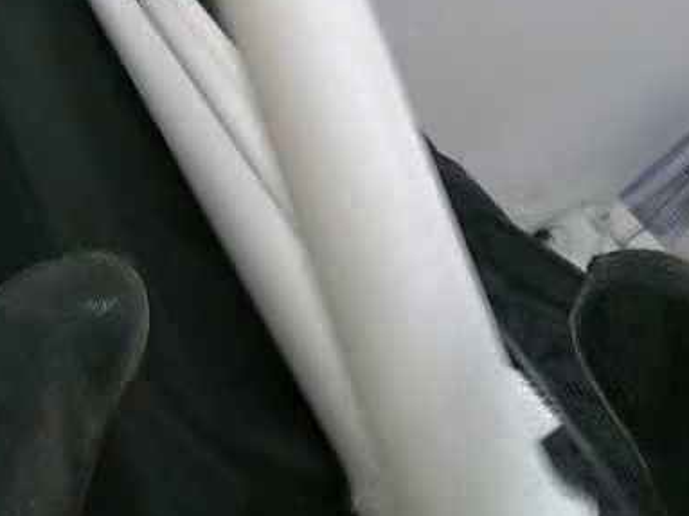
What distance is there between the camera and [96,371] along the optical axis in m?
0.081

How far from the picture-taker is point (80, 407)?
3.00 inches

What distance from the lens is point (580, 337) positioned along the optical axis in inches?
4.29

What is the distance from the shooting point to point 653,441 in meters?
0.087

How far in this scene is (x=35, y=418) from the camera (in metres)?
0.066

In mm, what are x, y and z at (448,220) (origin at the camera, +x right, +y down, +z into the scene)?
(21, -8, 147)

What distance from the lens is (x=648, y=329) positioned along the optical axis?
0.283ft

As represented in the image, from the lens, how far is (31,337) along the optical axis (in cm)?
7.1

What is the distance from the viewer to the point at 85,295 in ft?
0.265

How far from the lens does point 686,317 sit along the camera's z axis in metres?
0.079
